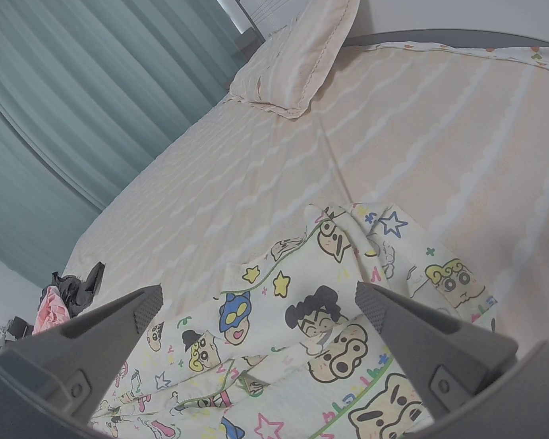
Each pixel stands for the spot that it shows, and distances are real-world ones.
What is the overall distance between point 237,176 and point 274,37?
747 mm

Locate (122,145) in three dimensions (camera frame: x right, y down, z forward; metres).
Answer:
(-1.105, -0.514, 1.194)

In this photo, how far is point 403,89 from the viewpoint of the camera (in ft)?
0.919

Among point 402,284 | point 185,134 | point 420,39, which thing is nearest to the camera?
point 402,284

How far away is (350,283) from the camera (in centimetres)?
15.1

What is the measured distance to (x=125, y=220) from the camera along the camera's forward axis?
68.7 cm

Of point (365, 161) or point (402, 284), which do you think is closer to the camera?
point (402, 284)

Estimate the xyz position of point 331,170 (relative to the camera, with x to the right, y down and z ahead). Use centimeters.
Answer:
(7.7, -6.5, 26.9)

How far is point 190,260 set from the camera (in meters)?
0.321

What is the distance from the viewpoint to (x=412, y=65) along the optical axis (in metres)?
0.297

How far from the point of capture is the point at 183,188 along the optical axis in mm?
526

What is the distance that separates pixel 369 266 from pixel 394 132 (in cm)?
20.2

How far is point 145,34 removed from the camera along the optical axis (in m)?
0.848

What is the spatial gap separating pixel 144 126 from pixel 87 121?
43.9 centimetres

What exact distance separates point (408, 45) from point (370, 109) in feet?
0.927

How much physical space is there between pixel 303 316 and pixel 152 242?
1.350ft

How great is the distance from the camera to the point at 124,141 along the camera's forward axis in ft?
3.890

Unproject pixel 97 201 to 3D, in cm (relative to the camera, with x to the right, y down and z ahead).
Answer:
(-142.0, -10.1, 130.9)

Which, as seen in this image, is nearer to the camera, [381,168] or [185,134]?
[381,168]

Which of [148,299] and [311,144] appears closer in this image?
[148,299]

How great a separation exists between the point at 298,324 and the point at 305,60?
517mm

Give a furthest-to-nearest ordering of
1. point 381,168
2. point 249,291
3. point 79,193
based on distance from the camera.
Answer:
1. point 79,193
2. point 381,168
3. point 249,291

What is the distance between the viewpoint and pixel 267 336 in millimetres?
170
